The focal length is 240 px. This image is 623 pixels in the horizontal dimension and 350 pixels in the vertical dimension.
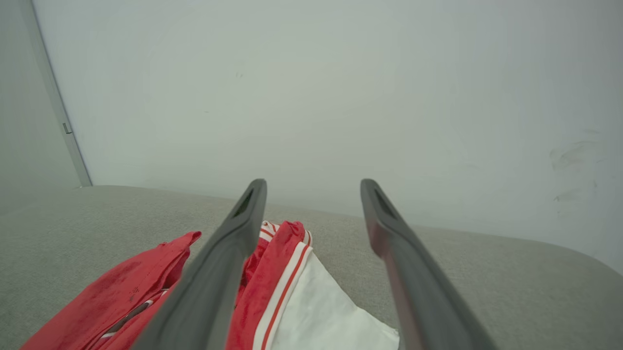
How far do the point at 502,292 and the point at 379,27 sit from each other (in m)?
0.485

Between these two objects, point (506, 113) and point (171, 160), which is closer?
point (506, 113)

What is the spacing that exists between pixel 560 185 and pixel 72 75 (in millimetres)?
1316

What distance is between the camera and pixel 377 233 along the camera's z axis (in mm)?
83

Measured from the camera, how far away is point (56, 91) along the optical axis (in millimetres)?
697

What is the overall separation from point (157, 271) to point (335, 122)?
43.9cm

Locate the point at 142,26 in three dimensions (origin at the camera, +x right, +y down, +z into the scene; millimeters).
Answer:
(-427, -372, 578)

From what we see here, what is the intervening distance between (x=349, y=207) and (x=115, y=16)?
0.787m

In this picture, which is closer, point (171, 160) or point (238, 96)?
point (238, 96)

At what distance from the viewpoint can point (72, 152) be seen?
765mm

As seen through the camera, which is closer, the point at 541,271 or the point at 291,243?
the point at 291,243

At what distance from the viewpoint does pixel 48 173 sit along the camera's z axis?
709mm

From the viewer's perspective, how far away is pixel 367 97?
20.41 inches

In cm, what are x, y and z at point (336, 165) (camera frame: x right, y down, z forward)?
(6.1, -2.0, 58.8)

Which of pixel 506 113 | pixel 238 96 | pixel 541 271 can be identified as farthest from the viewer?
pixel 238 96

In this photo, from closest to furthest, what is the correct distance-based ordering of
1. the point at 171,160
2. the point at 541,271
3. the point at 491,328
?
the point at 491,328 → the point at 541,271 → the point at 171,160

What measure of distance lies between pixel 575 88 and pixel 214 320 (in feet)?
2.221

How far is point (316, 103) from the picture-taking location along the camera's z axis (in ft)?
1.796

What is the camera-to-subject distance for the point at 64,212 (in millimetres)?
432

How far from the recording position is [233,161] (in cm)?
65.1

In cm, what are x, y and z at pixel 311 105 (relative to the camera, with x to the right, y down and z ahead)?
(-0.1, -15.8, 55.1)

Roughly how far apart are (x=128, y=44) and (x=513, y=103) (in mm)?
921

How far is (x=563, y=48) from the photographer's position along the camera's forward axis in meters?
0.412
